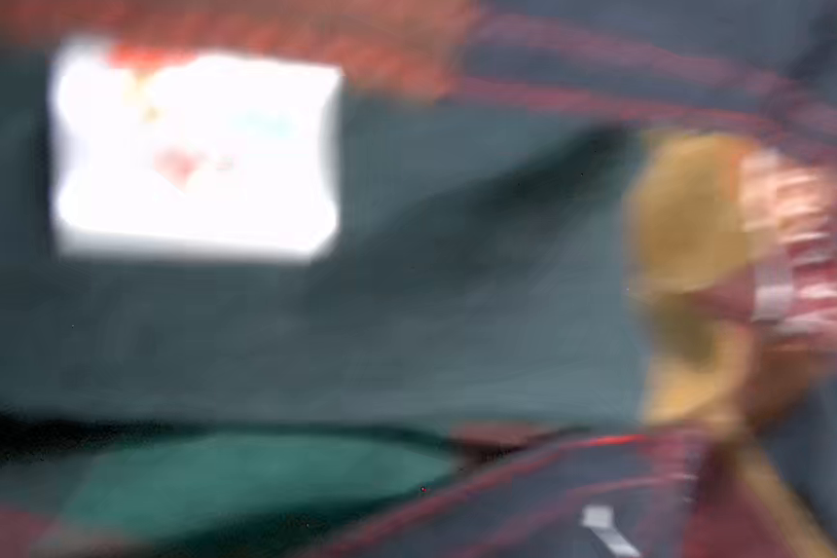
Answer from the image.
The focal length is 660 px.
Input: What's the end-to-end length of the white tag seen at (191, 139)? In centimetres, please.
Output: Approximately 2 cm
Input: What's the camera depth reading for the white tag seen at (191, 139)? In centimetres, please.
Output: Approximately 5 cm
